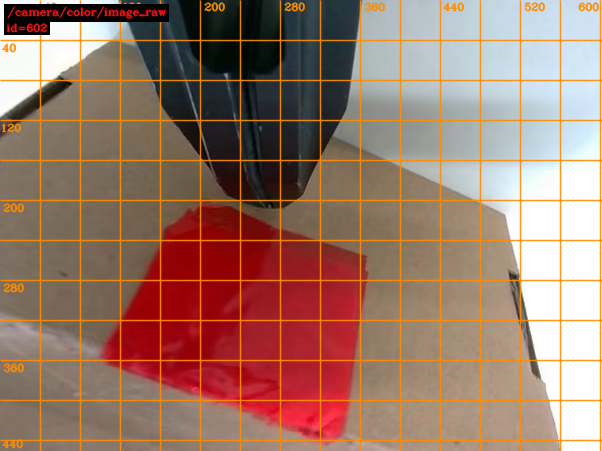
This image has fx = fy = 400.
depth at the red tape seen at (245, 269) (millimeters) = 78
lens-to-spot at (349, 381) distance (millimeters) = 73
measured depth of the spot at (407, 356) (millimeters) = 82
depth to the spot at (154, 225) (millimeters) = 79
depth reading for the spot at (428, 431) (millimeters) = 74
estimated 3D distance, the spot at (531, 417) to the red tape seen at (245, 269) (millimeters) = 68
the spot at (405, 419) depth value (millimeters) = 74
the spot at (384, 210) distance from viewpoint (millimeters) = 107
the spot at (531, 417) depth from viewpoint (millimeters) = 86
